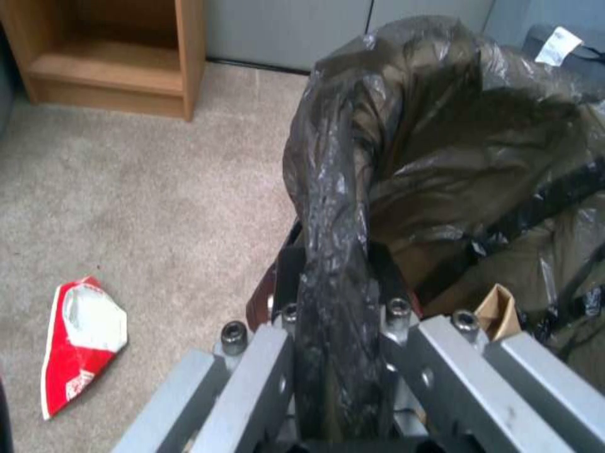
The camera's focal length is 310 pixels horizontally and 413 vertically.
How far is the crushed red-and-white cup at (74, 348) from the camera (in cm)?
49.2
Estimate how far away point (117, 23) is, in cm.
103.4
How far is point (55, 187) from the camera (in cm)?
69.3
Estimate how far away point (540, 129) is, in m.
0.182
